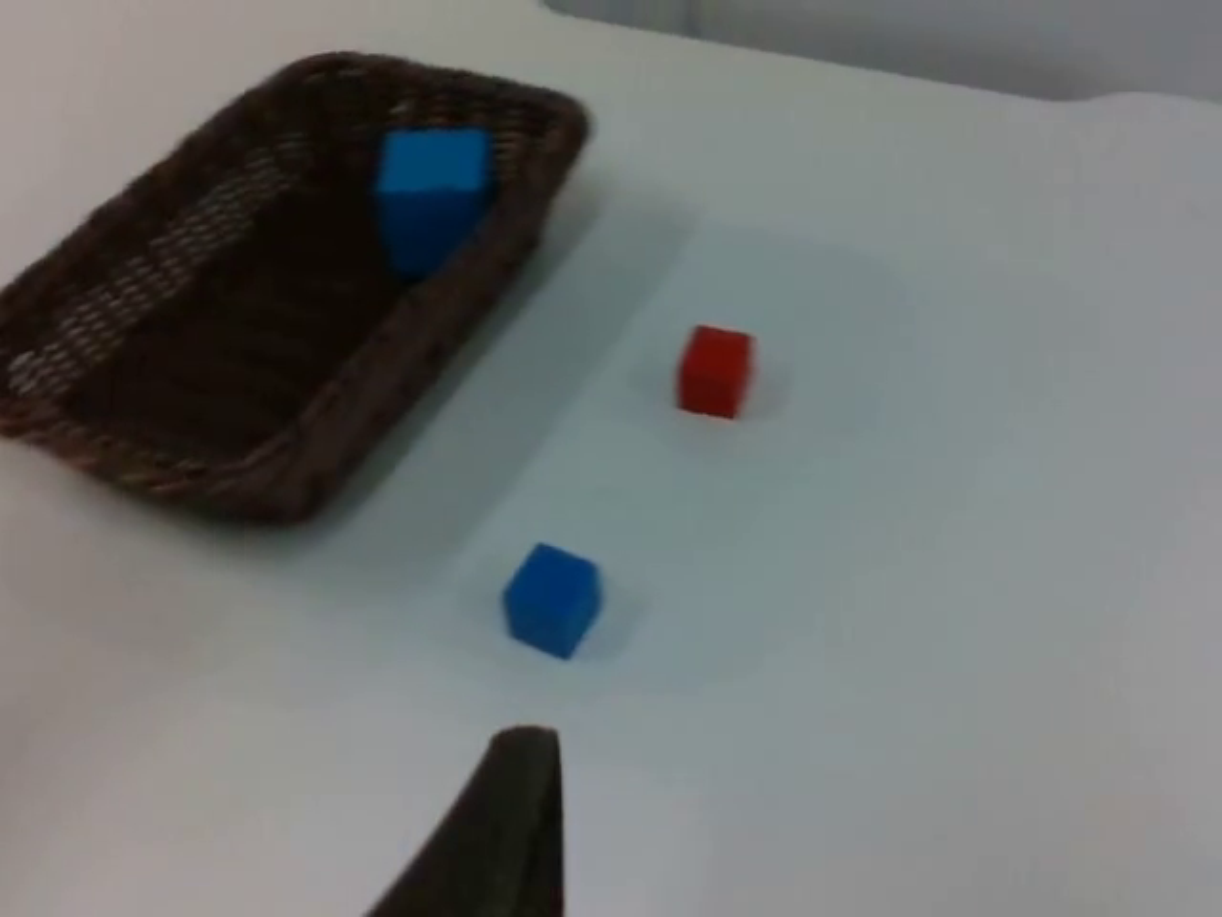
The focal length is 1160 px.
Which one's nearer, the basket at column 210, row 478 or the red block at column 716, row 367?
the basket
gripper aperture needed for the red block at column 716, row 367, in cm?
~3.5 cm
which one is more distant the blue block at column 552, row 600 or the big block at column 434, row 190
the big block
